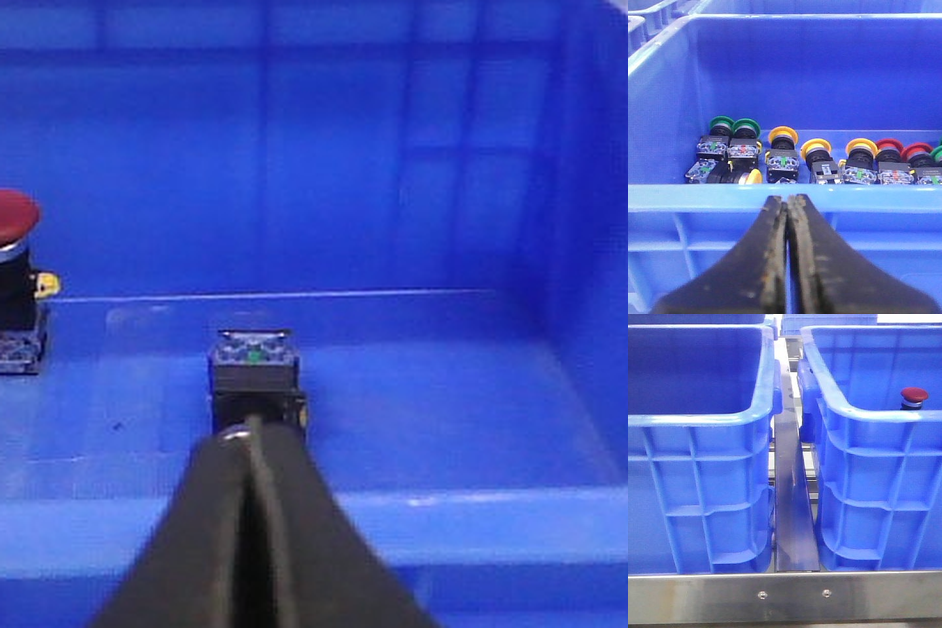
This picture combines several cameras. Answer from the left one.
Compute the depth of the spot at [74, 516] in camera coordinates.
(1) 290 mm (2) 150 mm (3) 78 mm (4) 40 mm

(2)

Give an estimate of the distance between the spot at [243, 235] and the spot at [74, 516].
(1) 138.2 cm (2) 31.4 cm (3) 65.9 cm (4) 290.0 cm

(2)

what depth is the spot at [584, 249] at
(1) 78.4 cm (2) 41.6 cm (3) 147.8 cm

(2)

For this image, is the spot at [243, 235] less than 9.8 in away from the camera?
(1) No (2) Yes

(1)

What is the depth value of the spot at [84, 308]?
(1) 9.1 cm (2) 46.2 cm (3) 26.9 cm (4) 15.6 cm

(2)

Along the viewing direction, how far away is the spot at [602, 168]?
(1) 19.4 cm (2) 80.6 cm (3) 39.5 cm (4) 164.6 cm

(3)

